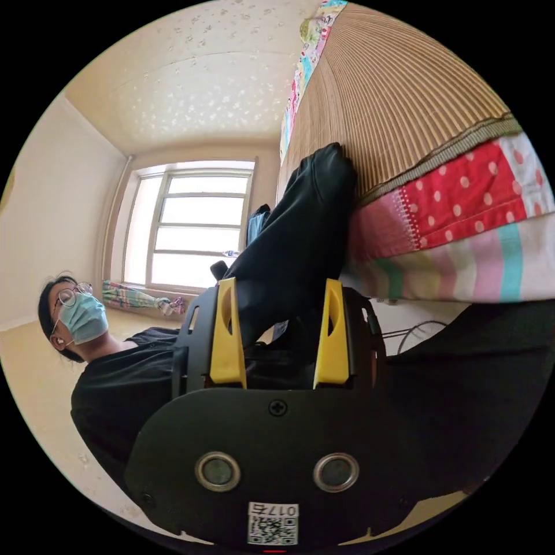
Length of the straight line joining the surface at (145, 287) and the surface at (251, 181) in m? 2.36 meters
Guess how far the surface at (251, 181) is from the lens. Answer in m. 2.02 meters
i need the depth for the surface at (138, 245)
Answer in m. 2.19 meters
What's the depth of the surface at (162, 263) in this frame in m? 2.23 meters
